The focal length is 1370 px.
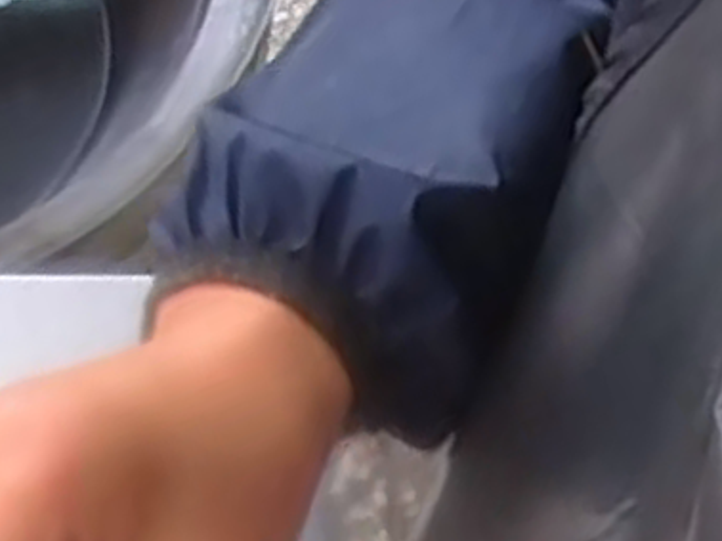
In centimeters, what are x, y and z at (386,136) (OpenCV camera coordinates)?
(0.5, -2.9, 29.3)

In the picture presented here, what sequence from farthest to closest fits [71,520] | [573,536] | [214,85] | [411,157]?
[214,85] → [411,157] → [573,536] → [71,520]

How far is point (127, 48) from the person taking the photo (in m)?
0.997

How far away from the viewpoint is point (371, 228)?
27.1cm

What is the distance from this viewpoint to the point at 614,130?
27.0 centimetres

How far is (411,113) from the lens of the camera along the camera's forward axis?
0.973 feet

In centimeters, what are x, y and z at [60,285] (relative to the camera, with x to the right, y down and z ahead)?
(-12.7, 0.6, 56.9)

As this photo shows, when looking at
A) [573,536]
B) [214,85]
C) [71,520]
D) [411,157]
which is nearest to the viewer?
[71,520]

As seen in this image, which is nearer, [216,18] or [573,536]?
[573,536]

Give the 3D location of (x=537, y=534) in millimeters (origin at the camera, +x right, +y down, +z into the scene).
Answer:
(34, 52, 274)

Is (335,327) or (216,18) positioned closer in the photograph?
(335,327)

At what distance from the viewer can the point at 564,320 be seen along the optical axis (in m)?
0.280

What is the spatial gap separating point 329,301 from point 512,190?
0.043 meters

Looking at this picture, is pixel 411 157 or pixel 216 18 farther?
pixel 216 18

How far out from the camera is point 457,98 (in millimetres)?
297

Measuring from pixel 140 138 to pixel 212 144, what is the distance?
1.593 ft

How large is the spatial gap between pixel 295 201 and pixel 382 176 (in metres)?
0.019

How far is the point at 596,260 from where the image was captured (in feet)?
0.890

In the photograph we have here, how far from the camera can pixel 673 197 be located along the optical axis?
0.250 meters

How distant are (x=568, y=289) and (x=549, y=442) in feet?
0.101

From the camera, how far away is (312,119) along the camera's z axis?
0.994 ft

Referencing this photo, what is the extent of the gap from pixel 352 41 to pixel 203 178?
0.052 metres

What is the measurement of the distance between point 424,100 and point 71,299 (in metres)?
0.307
